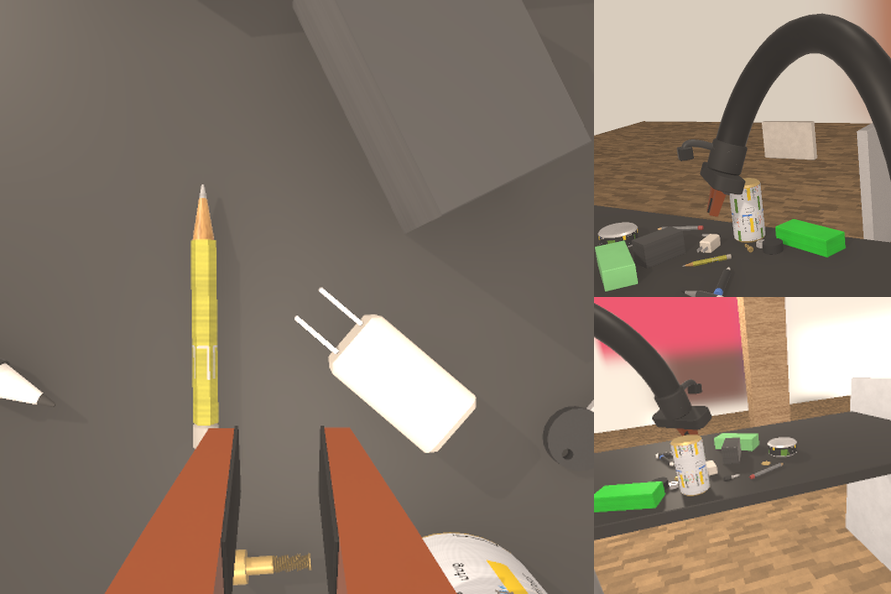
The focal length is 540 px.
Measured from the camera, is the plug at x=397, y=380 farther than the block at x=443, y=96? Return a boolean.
true
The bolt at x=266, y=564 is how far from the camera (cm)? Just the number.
19.2
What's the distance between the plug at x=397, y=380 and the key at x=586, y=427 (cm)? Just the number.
7.6
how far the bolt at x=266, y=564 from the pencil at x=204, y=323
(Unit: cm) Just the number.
8.9
